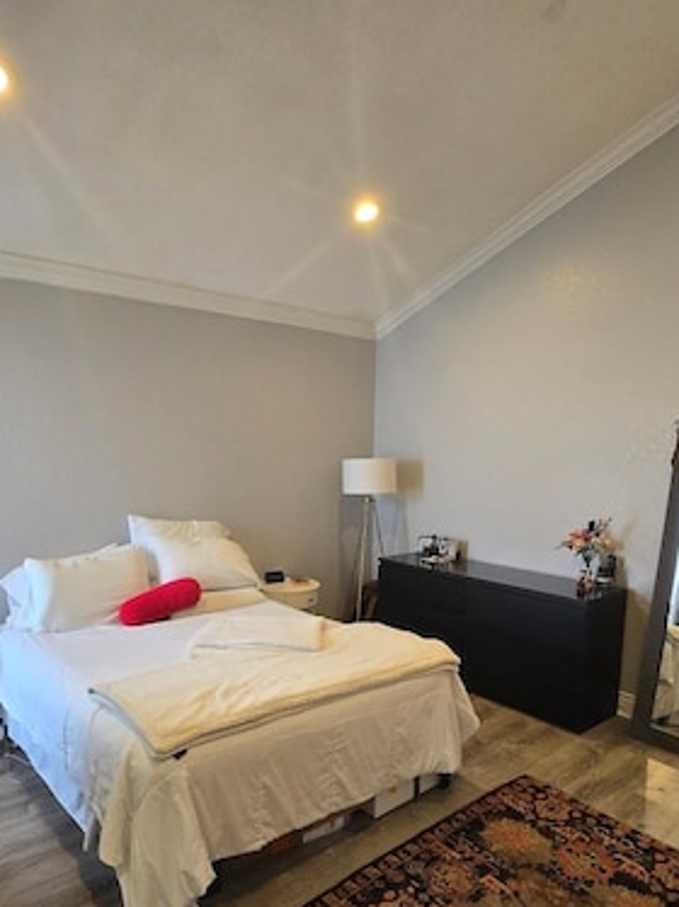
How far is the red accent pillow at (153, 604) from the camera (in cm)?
291.6
